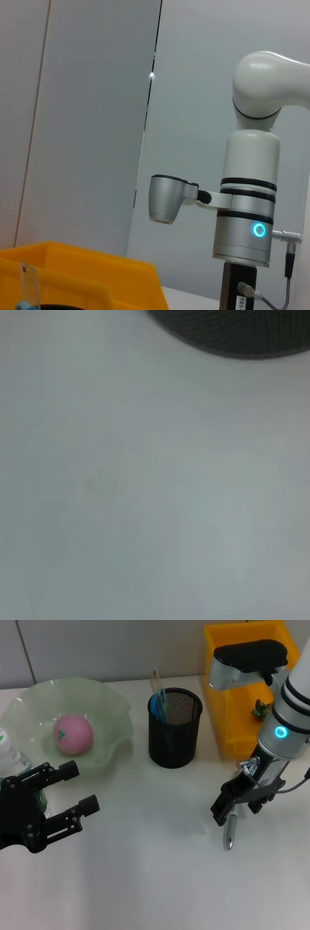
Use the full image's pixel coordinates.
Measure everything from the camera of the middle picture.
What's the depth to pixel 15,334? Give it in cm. About 22.7 cm.
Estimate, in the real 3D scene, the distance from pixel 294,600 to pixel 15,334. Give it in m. I get 0.106 m.
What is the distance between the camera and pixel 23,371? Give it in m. Looks like 0.225 m.
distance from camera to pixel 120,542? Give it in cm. Somewhere near 21.6 cm.
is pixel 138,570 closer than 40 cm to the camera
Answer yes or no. yes
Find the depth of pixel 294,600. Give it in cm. I'd say 20.6 cm.
